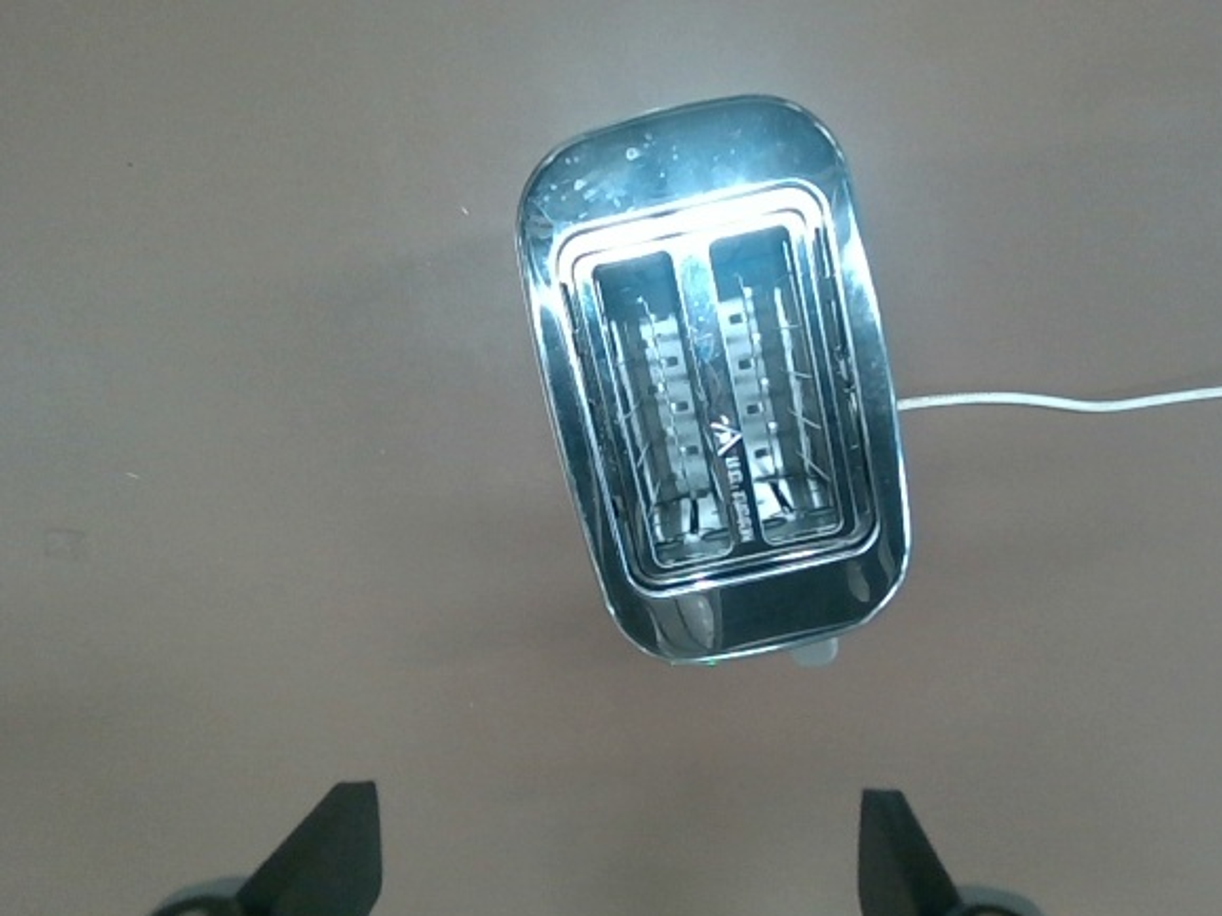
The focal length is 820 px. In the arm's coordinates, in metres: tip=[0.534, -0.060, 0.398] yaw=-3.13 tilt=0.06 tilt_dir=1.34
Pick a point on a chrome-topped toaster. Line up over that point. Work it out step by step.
Chrome-topped toaster: at (695, 182)
Going straight down, the gripper lands at: (659, 554)
Offset right in the picture ≈ 0.019 m
Offset up in the picture ≈ 0.164 m
Picture right, in the arm's axes = (cos(yaw), sin(yaw)) = (cos(-3.13), sin(-3.13)) = (-1.000, -0.012)
Picture up, in the arm's axes = (-sin(yaw), cos(yaw)) = (0.012, -1.000)
Move = offset right × picture right + offset up × picture up = 0.019 × (-1.000, -0.012) + 0.164 × (0.012, -1.000) = (-0.017, -0.164) m
Goal = tip + move = (0.534, -0.060) + (-0.017, -0.164) = (0.517, -0.224) m
Distance to move = √((-0.017)² + (-0.164)²) = 0.165 m
Lined up before the move (within 0.02 m)? 0.165 ≥ 0.02, so no
